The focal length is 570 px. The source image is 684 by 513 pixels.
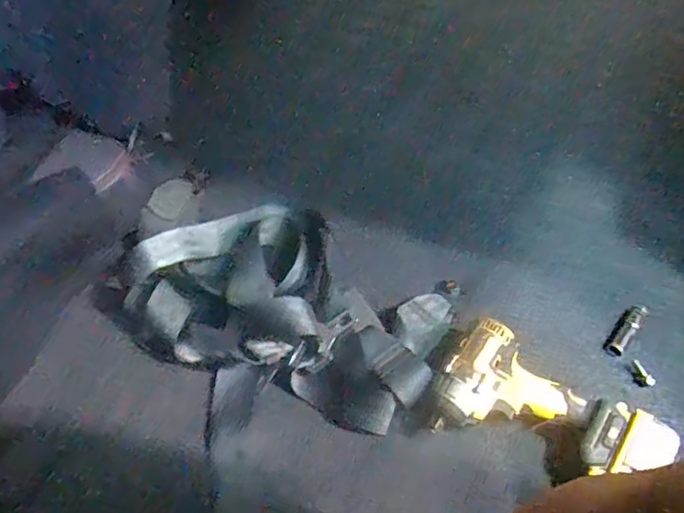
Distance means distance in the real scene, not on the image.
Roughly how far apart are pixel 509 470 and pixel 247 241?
410 mm

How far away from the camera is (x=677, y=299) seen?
0.697 metres

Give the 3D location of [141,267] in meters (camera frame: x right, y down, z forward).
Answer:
(-0.236, 0.013, 0.694)

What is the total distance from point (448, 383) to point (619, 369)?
0.238 meters

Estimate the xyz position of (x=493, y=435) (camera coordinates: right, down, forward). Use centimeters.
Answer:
(16.7, 19.8, 61.7)

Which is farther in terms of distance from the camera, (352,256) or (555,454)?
(352,256)

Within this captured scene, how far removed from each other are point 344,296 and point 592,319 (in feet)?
1.050

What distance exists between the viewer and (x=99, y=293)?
2.187 feet

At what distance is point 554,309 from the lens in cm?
72.2

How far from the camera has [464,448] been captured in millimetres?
614

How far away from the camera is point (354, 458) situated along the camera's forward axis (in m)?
0.608

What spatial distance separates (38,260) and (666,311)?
29.14 inches

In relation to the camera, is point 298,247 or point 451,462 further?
point 298,247

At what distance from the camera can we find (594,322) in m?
0.707

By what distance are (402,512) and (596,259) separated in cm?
42.7

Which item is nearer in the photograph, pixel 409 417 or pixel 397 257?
pixel 409 417

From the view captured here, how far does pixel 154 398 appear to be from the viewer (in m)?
0.640

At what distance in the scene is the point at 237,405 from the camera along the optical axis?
24.82 inches

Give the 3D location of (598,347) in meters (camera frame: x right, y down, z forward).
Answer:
(0.321, 0.114, 0.691)

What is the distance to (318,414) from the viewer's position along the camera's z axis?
0.630 metres

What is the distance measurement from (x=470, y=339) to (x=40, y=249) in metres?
0.477
